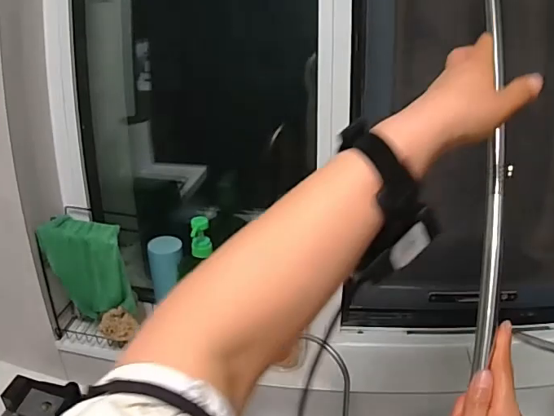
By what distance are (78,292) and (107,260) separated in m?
0.128

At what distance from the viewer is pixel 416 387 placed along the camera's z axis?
33.51 inches

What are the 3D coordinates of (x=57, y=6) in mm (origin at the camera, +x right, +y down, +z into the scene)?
(-393, -340, 769)

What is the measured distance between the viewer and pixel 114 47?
111.7cm

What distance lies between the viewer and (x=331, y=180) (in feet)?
0.986

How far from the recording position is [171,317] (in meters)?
0.267

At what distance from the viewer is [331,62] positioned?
0.751 m

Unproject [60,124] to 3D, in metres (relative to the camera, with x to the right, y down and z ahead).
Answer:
(-0.404, -0.142, 0.859)

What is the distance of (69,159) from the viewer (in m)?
0.874

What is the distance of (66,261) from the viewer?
834 millimetres

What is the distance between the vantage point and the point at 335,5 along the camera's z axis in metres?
0.713

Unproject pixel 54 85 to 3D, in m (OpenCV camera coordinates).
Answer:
(-0.411, -0.210, 0.832)

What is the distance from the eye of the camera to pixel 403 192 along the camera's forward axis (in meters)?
0.311
